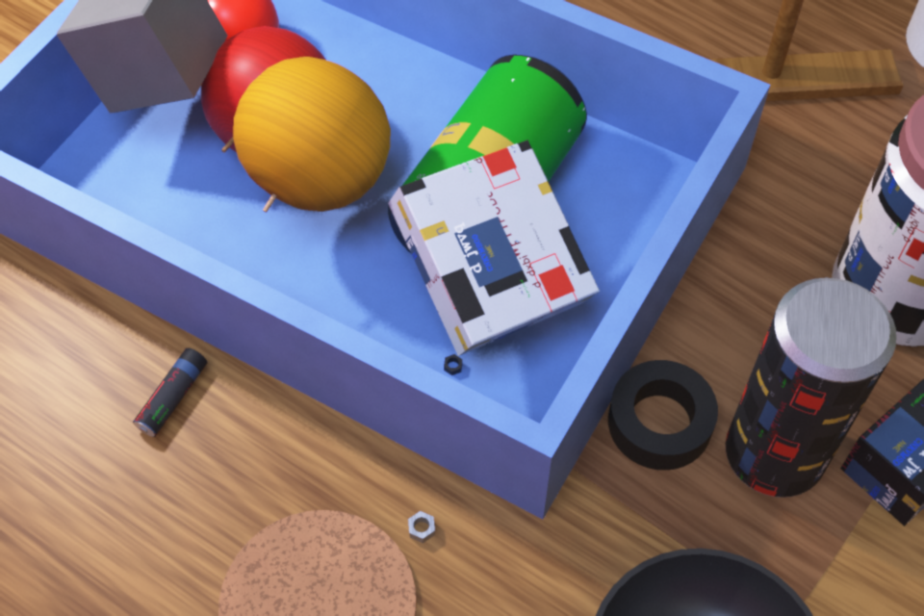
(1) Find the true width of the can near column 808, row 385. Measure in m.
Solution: about 0.051 m
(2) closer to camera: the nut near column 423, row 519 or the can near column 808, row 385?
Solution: the can
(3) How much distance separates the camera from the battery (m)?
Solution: about 0.681 m
